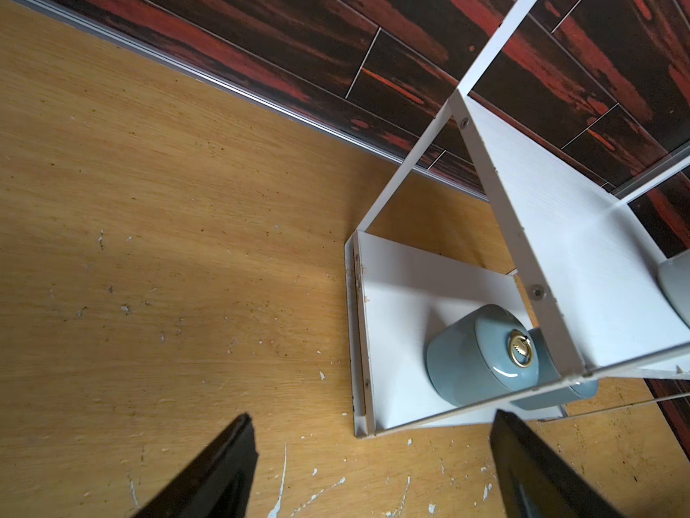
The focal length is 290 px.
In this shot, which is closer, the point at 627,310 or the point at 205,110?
the point at 627,310

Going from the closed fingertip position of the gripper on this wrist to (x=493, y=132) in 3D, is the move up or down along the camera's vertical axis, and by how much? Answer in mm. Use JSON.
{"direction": "up", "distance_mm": 135}

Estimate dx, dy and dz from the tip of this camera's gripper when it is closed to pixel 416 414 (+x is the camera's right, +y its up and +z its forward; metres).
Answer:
(0.057, -0.080, 0.163)

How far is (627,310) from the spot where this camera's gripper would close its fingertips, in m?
0.171

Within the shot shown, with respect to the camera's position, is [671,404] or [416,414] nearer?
[416,414]

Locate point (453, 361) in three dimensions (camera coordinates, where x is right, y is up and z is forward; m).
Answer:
(0.098, -0.086, 0.251)

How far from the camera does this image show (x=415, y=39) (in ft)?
1.277

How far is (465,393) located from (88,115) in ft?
1.426

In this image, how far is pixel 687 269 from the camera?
20.3cm

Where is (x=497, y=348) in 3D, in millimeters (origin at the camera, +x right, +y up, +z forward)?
(124, -68, 224)

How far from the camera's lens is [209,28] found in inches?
15.08

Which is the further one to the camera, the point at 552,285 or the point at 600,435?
the point at 600,435

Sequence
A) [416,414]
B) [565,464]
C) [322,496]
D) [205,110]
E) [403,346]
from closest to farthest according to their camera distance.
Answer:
[565,464]
[322,496]
[416,414]
[403,346]
[205,110]

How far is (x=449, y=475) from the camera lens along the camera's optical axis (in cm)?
27.9

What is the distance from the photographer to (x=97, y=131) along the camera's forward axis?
11.89 inches

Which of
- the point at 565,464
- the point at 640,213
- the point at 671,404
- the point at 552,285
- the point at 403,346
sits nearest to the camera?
the point at 565,464

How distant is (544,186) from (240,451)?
225 millimetres

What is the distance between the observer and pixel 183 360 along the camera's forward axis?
0.769 ft

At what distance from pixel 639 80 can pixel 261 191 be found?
0.630 meters

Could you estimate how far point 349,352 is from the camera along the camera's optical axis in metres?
0.299

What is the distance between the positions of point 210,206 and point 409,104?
1.146 ft

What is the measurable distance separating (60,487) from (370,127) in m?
0.518

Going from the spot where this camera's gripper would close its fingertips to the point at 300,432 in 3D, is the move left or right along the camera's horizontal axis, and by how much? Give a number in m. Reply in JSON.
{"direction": "left", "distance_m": 0.044}

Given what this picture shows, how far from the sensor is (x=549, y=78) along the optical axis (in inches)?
17.16

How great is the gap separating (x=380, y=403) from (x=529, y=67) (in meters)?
0.496

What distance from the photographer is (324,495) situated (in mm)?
228

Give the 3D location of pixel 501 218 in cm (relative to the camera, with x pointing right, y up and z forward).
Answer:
(8.8, 2.1, 15.5)
